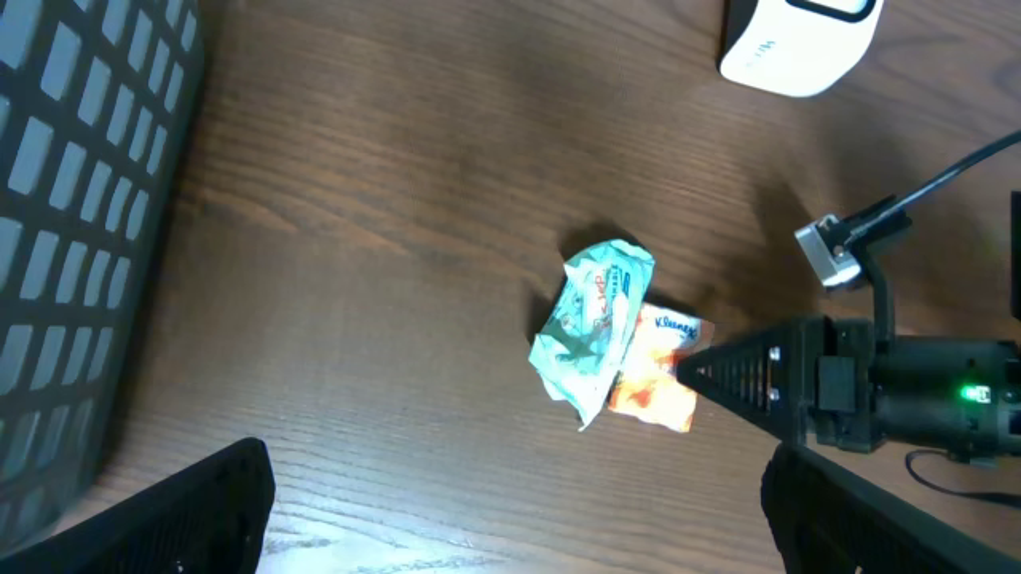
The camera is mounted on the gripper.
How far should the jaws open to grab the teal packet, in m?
0.049 m
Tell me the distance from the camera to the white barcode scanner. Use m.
0.354 m
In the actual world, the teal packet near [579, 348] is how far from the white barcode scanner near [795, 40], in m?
0.261 m
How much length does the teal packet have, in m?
0.109 m
